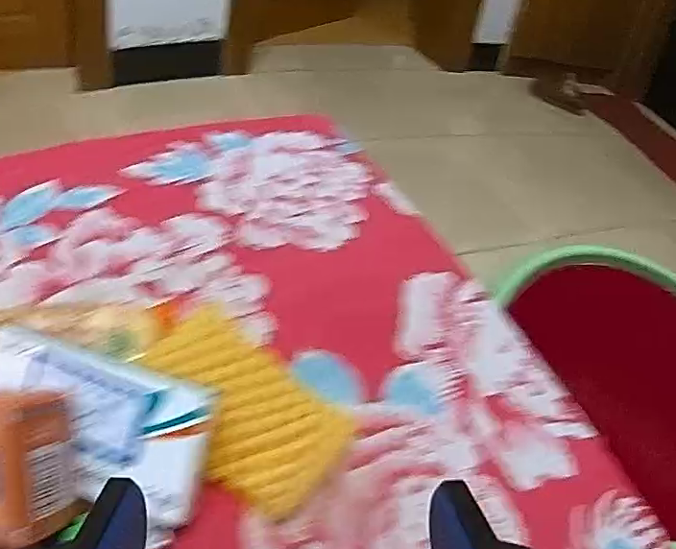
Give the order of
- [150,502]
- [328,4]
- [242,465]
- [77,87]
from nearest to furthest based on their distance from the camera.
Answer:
[150,502], [242,465], [77,87], [328,4]

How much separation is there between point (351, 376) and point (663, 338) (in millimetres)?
301

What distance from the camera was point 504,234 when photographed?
4.534 ft

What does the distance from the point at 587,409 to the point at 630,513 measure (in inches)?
11.13

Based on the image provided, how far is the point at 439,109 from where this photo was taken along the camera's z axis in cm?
187.5

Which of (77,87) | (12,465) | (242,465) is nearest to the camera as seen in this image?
(12,465)

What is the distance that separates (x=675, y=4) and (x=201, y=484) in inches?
114.36

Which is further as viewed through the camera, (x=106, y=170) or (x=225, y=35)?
(x=225, y=35)

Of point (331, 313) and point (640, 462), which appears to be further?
point (640, 462)

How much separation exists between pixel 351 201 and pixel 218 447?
20.4cm

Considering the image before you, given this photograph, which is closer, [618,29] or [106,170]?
[106,170]

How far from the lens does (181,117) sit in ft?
5.069

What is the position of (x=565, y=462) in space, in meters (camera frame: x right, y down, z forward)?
(0.106, 0.083, 0.247)

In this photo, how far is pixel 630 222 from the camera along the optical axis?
5.215 feet

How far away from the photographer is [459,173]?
1568mm

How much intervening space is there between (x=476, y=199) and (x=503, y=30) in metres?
1.090

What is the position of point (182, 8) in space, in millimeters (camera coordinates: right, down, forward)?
(-442, -802, 1589)

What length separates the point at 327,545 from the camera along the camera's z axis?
0.200 meters

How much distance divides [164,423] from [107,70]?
1.683m

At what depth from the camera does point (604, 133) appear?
6.785 ft

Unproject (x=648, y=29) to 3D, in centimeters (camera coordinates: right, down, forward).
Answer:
(143.0, -115.6, 228.4)

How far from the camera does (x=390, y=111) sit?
1.789m

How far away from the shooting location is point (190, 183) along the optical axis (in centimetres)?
35.8
